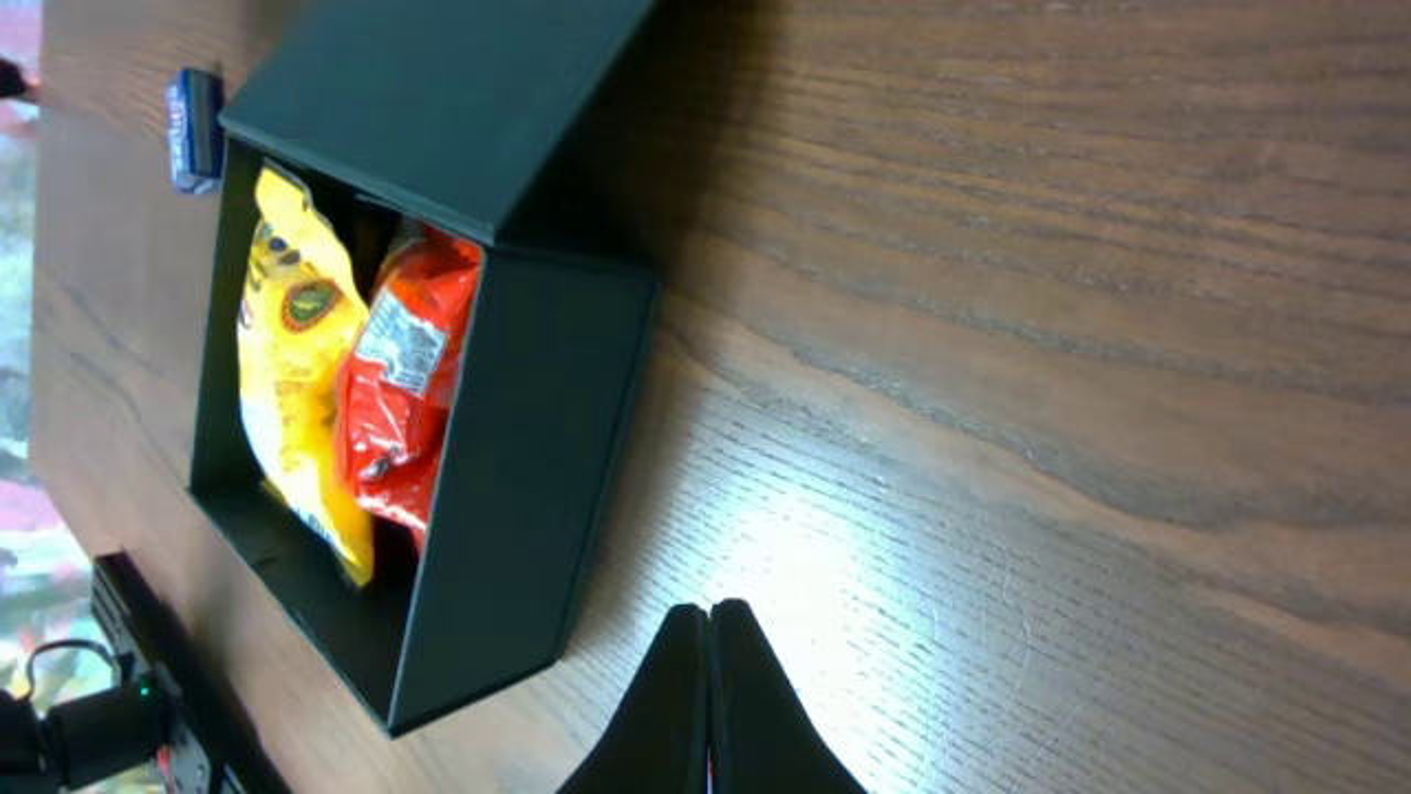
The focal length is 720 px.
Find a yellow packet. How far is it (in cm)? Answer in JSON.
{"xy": [300, 307], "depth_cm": 28.6}
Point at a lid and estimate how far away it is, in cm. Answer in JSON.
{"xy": [419, 95], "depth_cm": 25.1}
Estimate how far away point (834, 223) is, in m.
0.230
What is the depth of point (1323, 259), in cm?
16.0
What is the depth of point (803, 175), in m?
0.236
